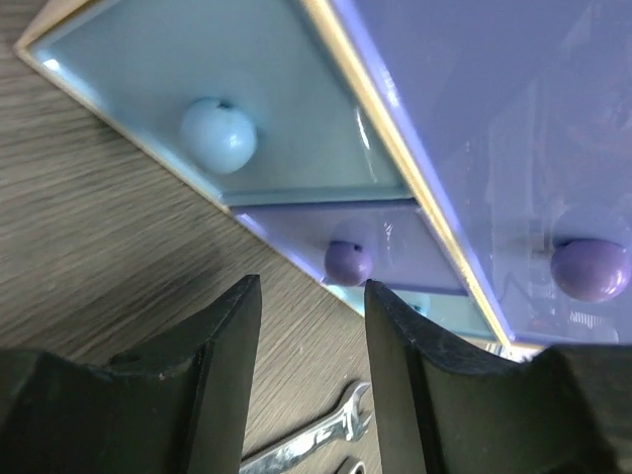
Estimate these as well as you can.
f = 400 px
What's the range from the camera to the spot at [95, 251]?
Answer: Roughly 11.3 cm.
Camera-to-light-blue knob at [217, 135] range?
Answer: Somewhere near 9.4 cm.
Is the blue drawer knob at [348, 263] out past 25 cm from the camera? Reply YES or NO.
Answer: NO
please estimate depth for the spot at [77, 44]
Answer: Looks like 9.3 cm.
